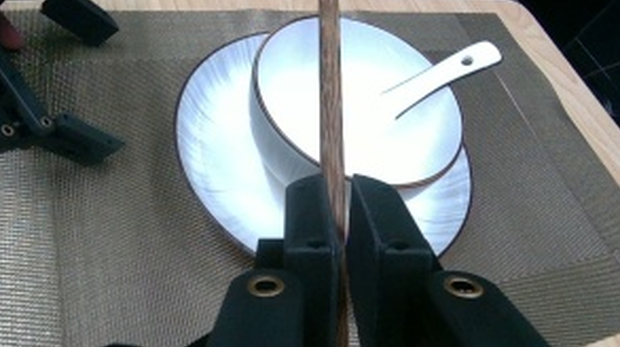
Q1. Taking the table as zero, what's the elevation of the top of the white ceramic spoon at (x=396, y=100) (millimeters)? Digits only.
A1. 91

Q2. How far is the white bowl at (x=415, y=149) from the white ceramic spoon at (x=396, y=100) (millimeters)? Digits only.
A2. 30

